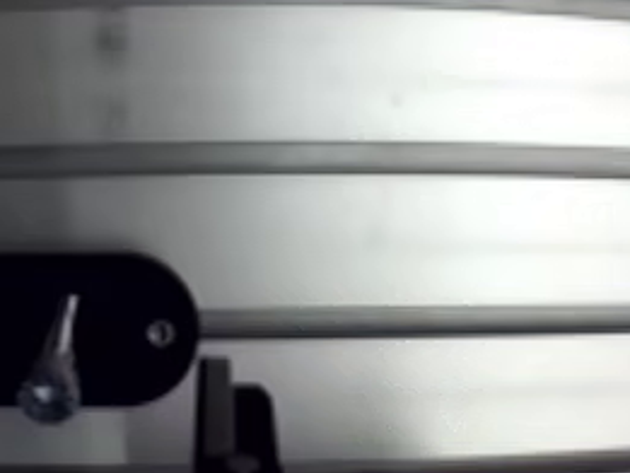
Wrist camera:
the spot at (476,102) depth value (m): 0.275
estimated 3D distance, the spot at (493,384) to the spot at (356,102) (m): 0.099
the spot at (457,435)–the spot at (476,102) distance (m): 0.105
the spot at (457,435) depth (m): 0.290
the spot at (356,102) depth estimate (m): 0.271
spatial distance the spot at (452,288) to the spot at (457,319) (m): 0.013
